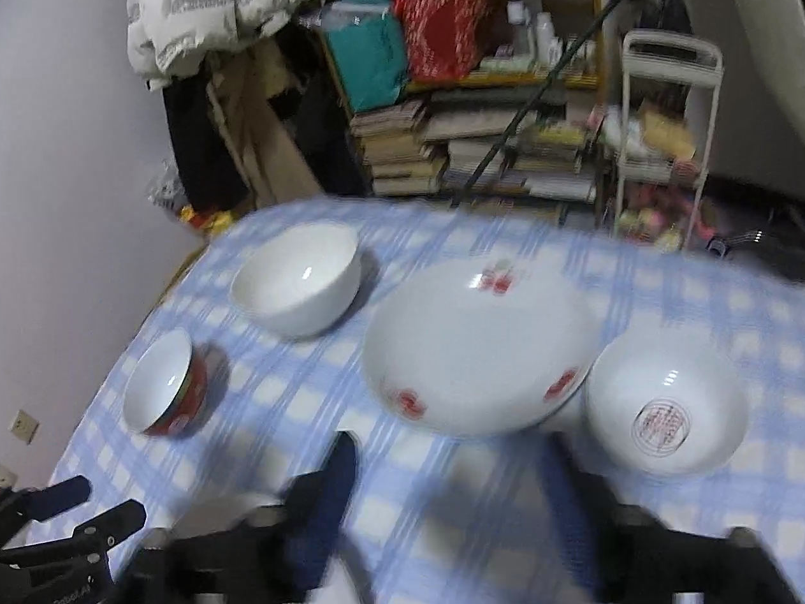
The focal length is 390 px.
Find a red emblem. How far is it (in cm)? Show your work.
Position in the image: (565, 380)
Endpoints: (544, 401), (575, 369)
Apparent span = √((575 − 544)² + (401 − 369)²) = 45 px
True span ≈ 3.3 cm
Depth = focal length × true span ÷ apparent span = 390 × 3.3 ÷ 45 = 28.6 cm
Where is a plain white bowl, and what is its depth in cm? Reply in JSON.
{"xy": [299, 282], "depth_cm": 40.1}
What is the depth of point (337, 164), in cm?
110.2
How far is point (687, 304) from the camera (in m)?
0.314
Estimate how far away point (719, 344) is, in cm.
28.0
